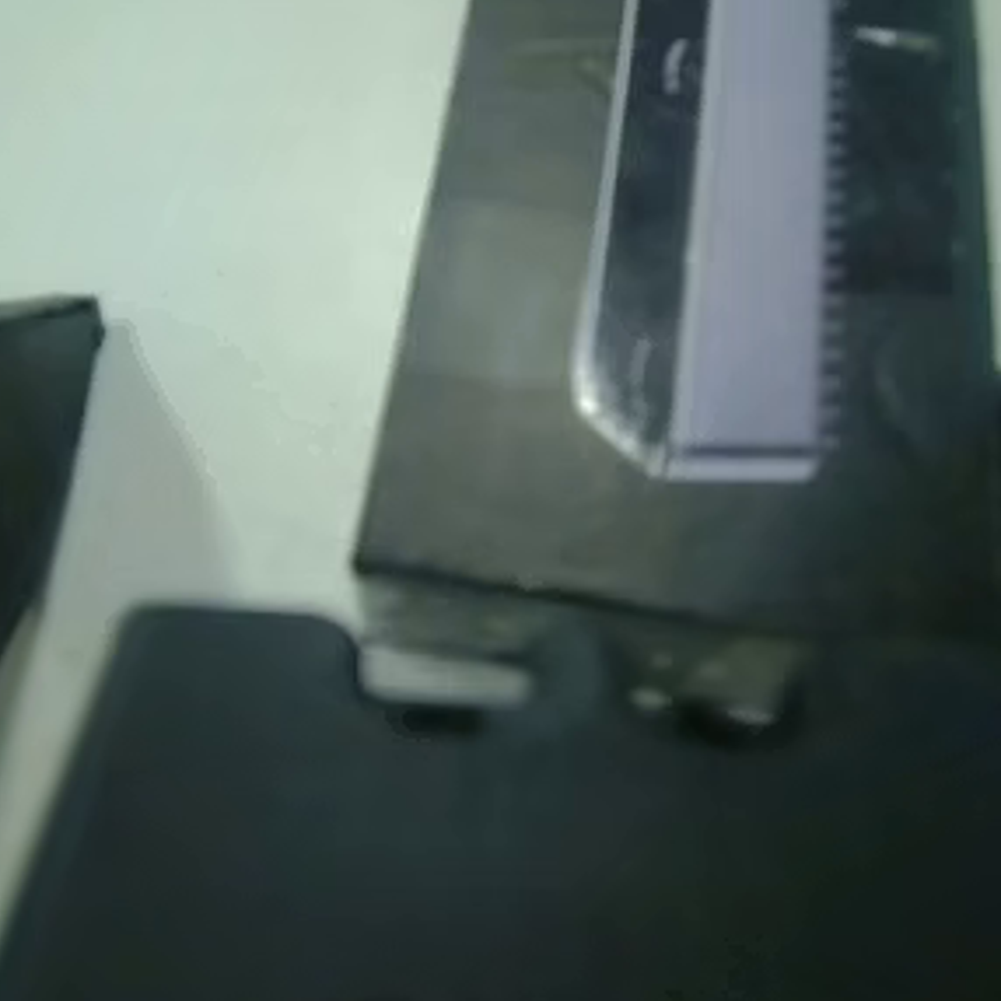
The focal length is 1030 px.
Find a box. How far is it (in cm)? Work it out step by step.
Position in the image: (687, 414)
Opposite edges: (435, 175), (988, 264)
Span in the image = sqrt((988 - 435)^2 + (264 - 175)^2) = 560 px
Actual span ≈ 5.4 cm
Depth = focal length * actual span / span in the image = 1030 * 5.4 / 560 = 9.9 cm
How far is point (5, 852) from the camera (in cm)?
10.9
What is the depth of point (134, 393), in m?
0.126
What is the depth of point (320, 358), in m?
0.128
